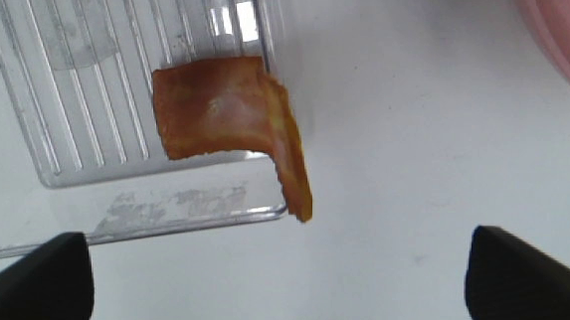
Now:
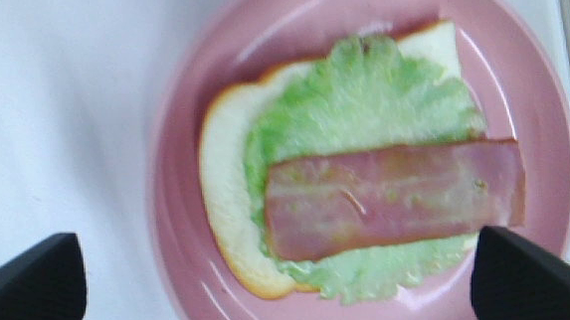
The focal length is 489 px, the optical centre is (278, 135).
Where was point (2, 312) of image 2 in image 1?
on the gripper
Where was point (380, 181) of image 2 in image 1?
out of view
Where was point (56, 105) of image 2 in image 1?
out of view
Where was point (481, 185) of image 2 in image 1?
out of view
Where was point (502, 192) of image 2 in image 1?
out of view
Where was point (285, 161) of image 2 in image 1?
out of view
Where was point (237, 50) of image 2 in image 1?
out of view
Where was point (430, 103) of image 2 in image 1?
out of view
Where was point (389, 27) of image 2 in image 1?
out of view
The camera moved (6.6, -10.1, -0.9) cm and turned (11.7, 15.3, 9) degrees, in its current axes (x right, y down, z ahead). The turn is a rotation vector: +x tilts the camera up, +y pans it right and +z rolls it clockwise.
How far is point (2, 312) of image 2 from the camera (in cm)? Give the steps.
In image 1: it moves with the camera, so can't triangulate
Depth by eye ≈ 8.7 cm
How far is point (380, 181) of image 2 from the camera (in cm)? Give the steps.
In image 1: out of view, so can't triangulate
Depth by eye ≈ 21.9 cm
